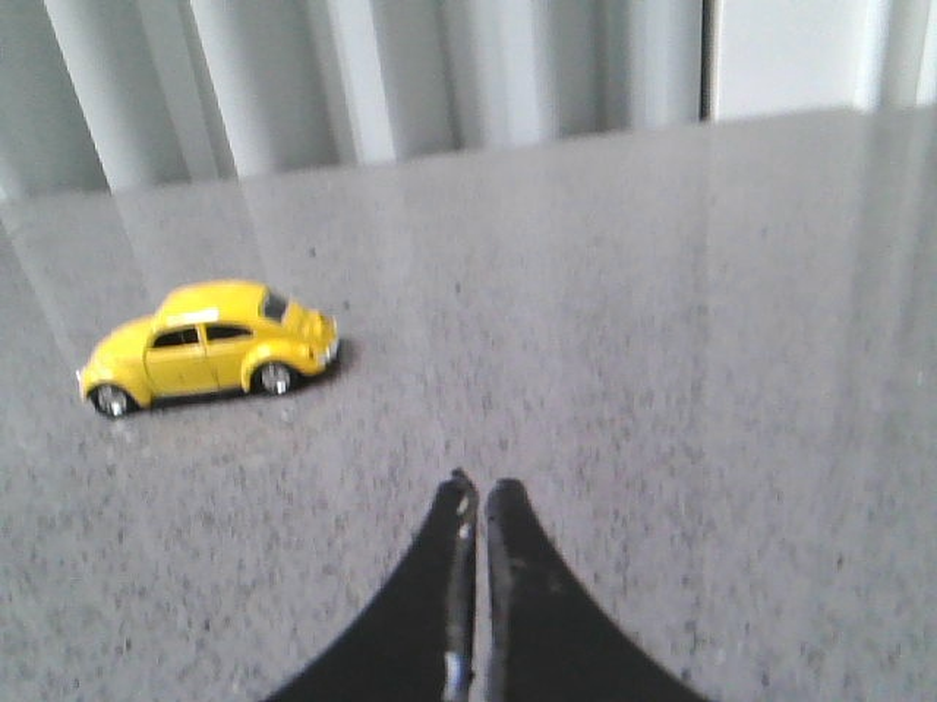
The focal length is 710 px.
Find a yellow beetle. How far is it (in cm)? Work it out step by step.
Position in the image: (223, 335)
Opposite edges: (198, 284), (212, 390)
Span in the image = sqrt((212 - 198)^2 + (390 - 284)^2) = 107 px
Actual span ≈ 4.9 cm
Distance from the camera = focal length * actual span / span in the image = 710 * 4.9 / 107 = 32.5 cm
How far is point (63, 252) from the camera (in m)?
0.52
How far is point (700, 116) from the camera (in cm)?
63.1
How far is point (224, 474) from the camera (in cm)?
26.3
